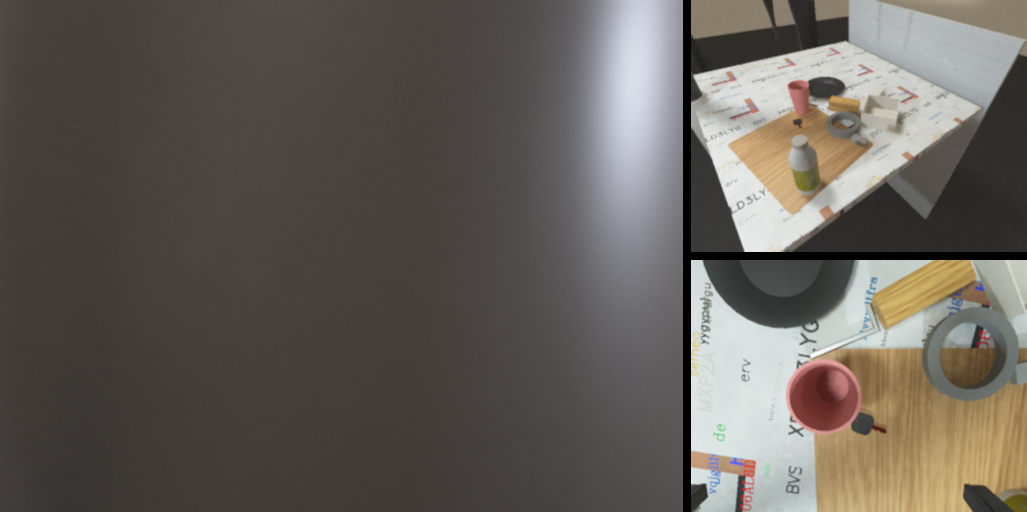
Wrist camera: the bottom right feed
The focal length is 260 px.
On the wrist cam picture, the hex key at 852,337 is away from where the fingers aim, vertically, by 66 mm up.
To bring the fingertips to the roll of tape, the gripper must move 173 mm right, 49 mm up and 225 mm forward.
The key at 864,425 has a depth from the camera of 331 mm.
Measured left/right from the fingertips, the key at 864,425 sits 15 mm right.
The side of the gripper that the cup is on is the left.
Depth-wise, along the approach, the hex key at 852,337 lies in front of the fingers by 229 mm.
